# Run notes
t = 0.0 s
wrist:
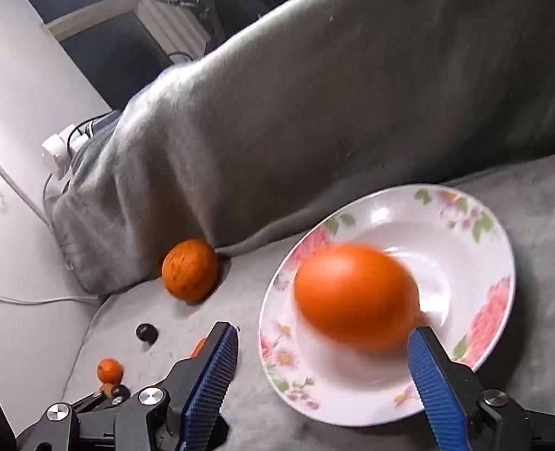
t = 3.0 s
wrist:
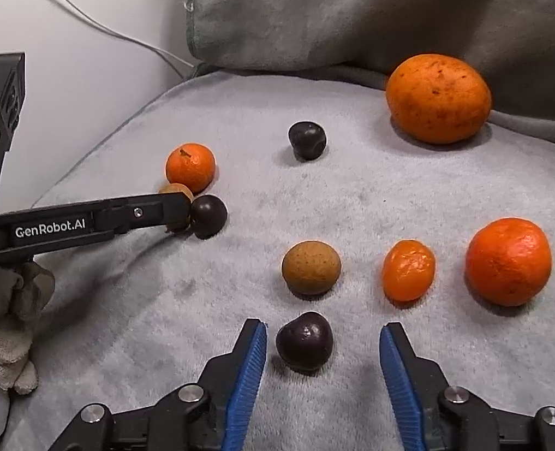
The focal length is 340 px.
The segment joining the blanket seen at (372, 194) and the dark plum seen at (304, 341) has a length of 4.0 inches.
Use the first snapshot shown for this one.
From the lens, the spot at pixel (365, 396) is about 6.5 inches away.
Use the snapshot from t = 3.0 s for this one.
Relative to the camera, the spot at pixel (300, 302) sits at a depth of 6.1 inches.
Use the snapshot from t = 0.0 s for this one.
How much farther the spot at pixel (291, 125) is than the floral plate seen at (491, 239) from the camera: 4.1 inches.
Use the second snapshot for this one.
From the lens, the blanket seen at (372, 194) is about 7.5 inches away.
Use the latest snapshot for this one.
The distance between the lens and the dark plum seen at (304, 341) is 4.9 inches.
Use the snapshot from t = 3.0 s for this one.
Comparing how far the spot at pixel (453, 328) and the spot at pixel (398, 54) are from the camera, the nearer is the spot at pixel (453, 328).
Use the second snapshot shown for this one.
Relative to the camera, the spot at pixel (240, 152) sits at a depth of 10.1 inches.
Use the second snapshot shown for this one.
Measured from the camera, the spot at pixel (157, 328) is 6.4 inches away.
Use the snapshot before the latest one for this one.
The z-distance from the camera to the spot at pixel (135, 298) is 19.4 inches.
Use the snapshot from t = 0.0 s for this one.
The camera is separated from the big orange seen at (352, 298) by 6.3 inches.
